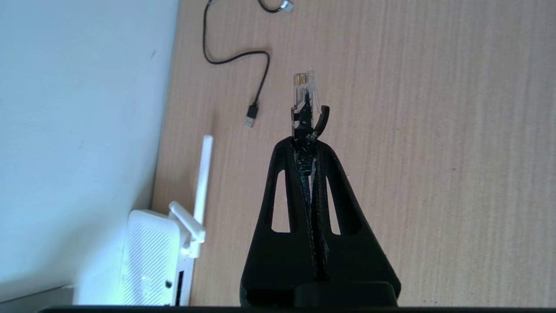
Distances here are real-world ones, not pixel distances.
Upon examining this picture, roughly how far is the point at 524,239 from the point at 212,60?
416 millimetres

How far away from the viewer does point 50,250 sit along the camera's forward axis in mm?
349

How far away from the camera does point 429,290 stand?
0.855ft

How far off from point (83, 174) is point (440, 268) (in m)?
0.431

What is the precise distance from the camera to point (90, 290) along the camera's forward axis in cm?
39.2

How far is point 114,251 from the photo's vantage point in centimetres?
41.7

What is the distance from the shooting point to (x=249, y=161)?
372 millimetres

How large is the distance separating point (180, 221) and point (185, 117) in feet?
0.521

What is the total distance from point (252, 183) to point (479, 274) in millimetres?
251

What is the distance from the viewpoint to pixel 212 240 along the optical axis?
1.282 feet

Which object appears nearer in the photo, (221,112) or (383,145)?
(383,145)

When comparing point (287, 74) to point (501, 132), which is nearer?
point (501, 132)

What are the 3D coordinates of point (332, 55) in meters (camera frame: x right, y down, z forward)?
(0.063, -0.122, 0.328)

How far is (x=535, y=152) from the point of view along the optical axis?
0.232 meters

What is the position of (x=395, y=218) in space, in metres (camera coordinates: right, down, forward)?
(0.116, 0.057, 0.280)

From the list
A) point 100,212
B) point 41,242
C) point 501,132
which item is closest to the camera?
point 501,132

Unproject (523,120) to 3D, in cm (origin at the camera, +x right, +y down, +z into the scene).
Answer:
(20.7, -3.4, 23.7)

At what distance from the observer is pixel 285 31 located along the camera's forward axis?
0.364m

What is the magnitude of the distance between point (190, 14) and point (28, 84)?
0.248 m

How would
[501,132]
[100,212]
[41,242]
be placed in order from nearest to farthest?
[501,132] → [41,242] → [100,212]

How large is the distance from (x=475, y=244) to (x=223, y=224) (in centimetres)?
28.2

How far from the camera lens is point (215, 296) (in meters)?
0.380

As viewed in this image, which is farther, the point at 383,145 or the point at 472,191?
the point at 383,145
